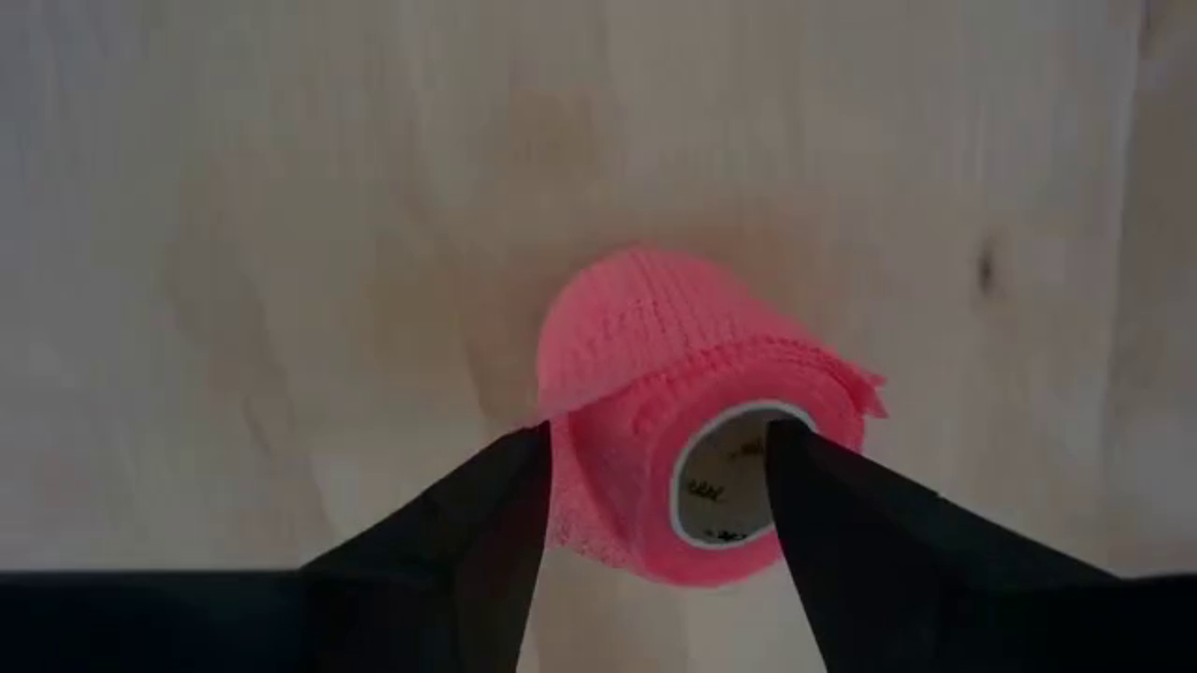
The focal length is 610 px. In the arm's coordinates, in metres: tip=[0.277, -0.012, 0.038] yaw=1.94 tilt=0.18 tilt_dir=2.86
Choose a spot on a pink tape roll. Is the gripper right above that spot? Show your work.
Pink tape roll: at (676, 365)
Where the gripper would land: (658, 447)
Error right in the image ≈ 0.002 m
Error up in the image ≈ 0.016 m
Image right, in the arm's axes = (cos(yaw), sin(yaw)) = (cos(1.94), sin(1.94)) = (-0.361, 0.933)
Image up, in the arm's axes = (-sin(yaw), cos(yaw)) = (-0.933, -0.361)
Move = error right × image right + error up × image up = 0.002 × (-0.361, 0.933) + 0.016 × (-0.933, -0.361) = (-0.016, -0.004) m
Goal = tip + move = (0.277, -0.012) + (-0.016, -0.004) = (0.261, -0.016) m
Length of the move = √((-0.016)² + (-0.004)²) = 0.016 m
Lined up (within 0.02 m)? 0.016 < 0.02, so yes
